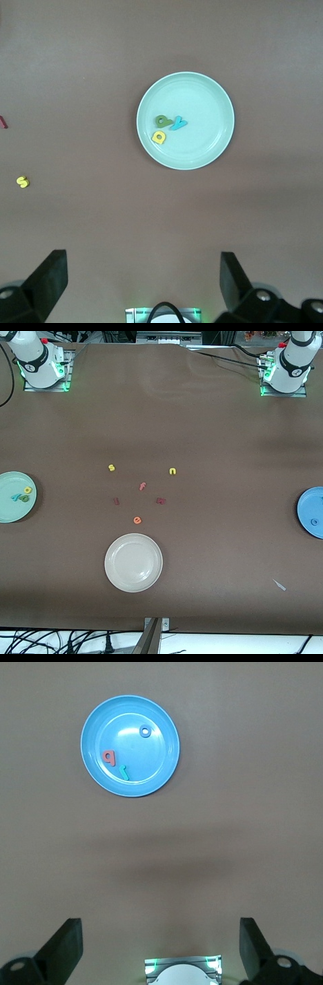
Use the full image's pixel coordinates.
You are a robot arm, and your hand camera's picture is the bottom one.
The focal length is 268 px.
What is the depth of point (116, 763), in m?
0.558
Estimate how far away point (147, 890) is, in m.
0.627
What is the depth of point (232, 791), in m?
0.585
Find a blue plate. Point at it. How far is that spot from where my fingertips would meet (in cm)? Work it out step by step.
Where the fingertips would meet: pixel (162, 923), depth ~ 16.4 cm
Blue plate: pixel (156, 757), depth ~ 55.9 cm
Forward = object depth - fingertip depth = 55.9 - 16.4 = 39.5 cm
Right of the fingertips ~ -3.7 cm
Down from the fingertips ~ -19.8 cm
Total distance = sqrt(forward**2 + right**2 + down**2) = sqrt(39.5**2 + (-3.7)**2 + (-19.8)**2) = 44.3 cm
